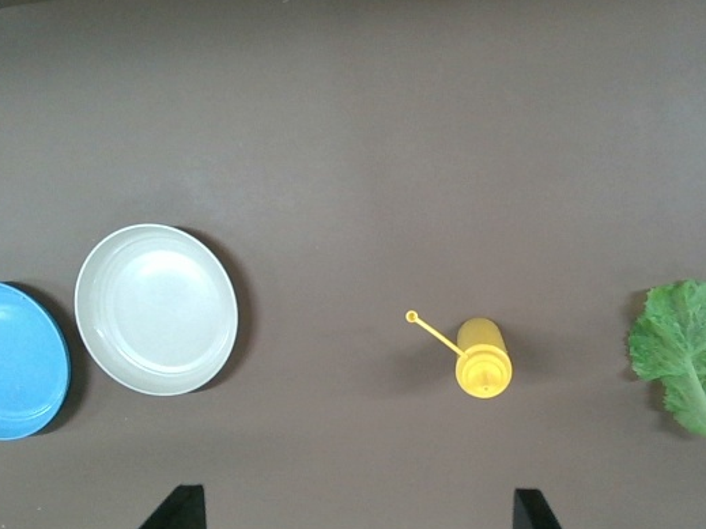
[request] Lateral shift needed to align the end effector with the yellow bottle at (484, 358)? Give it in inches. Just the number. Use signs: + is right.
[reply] 3.3
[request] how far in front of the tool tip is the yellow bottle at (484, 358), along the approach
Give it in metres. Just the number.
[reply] 0.275
